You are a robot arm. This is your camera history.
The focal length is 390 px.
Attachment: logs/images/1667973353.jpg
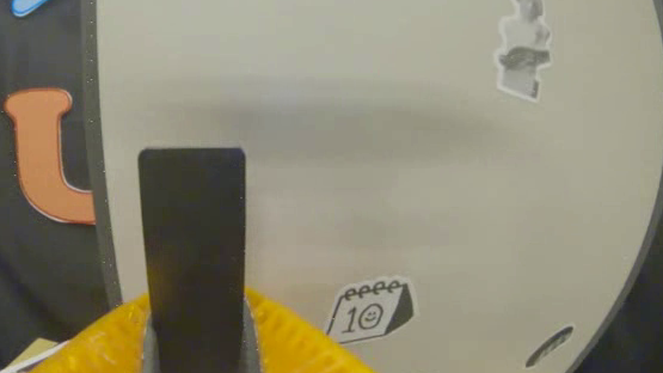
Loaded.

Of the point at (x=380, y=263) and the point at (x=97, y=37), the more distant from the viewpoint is the point at (x=380, y=263).
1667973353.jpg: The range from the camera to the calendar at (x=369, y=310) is 179mm.
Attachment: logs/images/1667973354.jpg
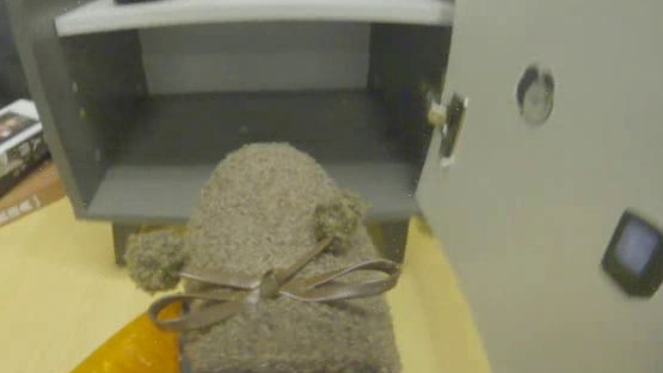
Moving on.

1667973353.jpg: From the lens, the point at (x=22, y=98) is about 582mm away.
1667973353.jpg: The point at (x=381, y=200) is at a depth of 163mm.
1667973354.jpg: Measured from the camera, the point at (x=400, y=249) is 471mm away.
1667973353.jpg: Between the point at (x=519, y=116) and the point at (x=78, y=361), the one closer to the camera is the point at (x=78, y=361).
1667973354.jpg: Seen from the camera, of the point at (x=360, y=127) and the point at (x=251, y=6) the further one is the point at (x=360, y=127).
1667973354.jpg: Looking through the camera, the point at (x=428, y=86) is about 373mm away.
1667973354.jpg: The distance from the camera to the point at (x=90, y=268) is 415mm.
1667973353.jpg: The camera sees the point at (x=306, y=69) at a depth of 141mm.
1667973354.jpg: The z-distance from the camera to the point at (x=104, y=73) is 355mm.
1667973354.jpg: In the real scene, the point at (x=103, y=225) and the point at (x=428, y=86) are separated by 466mm, point to point.
